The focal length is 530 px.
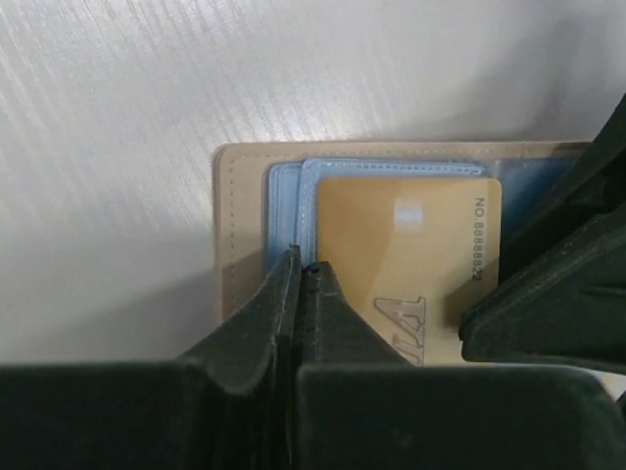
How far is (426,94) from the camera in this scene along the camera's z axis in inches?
6.68

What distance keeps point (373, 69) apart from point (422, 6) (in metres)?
0.028

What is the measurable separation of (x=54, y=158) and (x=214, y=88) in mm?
41

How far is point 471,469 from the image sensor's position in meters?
0.030

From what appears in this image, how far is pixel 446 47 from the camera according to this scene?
0.170 meters

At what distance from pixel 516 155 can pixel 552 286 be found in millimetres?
45

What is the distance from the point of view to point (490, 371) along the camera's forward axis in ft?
0.109

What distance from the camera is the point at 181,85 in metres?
0.130

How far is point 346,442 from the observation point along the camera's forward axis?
31mm

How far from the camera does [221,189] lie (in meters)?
0.141

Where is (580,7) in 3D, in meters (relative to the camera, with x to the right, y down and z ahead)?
(0.107, -0.091, 0.201)

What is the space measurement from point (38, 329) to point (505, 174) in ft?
0.442

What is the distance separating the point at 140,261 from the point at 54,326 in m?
0.024

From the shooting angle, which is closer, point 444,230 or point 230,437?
point 230,437

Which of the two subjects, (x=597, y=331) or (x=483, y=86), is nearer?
(x=597, y=331)

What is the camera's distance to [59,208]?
0.402ft

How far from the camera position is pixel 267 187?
14.5cm

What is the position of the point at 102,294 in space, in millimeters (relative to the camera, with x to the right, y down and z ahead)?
(-51, 14, 132)

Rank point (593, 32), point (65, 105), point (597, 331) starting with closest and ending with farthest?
point (65, 105), point (597, 331), point (593, 32)

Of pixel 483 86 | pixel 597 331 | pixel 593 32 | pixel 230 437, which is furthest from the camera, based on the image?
pixel 593 32

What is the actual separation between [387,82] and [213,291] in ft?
0.268

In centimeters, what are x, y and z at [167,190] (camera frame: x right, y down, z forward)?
(-3.7, -1.1, 13.4)

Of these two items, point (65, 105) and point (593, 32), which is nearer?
point (65, 105)
